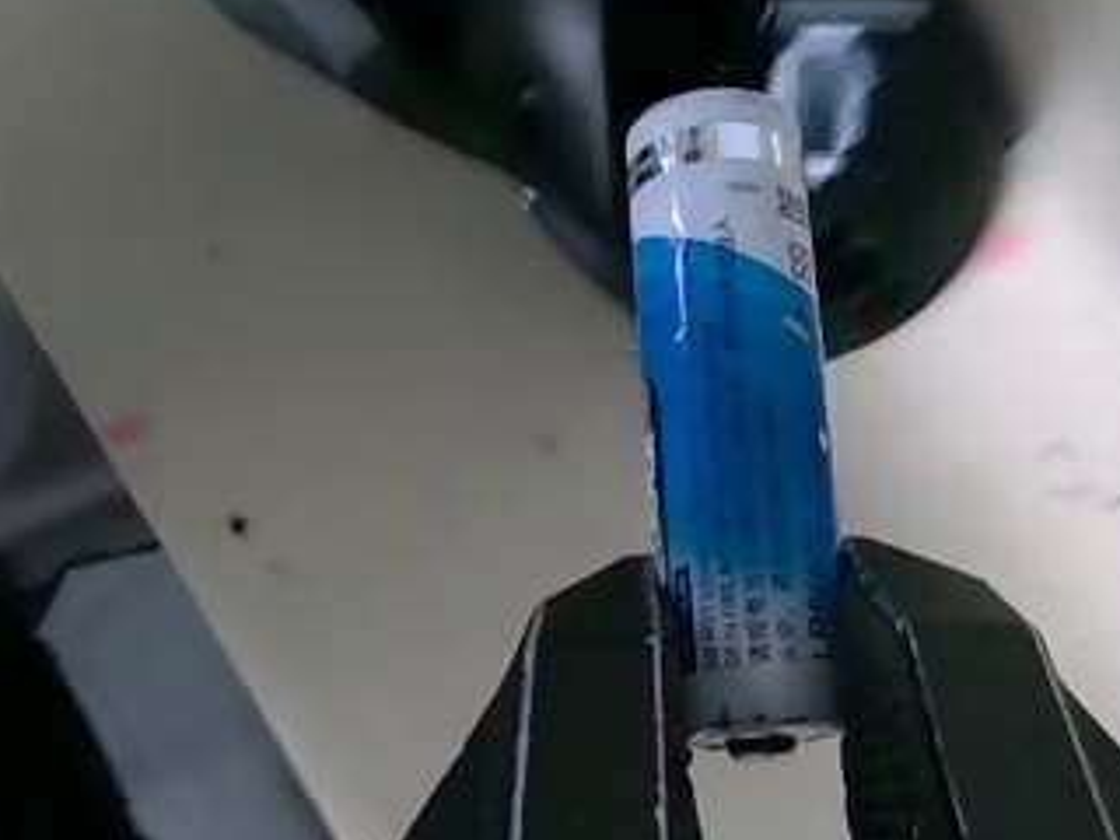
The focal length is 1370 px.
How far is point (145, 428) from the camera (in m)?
0.209
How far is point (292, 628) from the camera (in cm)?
20.1
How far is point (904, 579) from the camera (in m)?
0.089
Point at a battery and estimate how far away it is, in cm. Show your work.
Position in the image: (736, 460)
Edges: (650, 426), (828, 411)
Size in the image = √((828 - 650)² + (426 - 411)²) = 179 px
Physical size ≈ 1.3 cm
Depth = focal length · physical size / size in the image = 1370 · 1.3 / 179 = 9.9 cm
